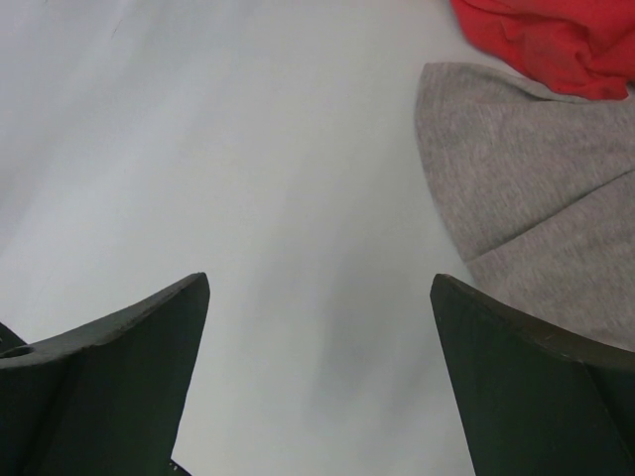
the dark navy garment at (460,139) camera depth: Not found
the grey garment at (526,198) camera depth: 24 cm
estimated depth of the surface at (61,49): 43 cm
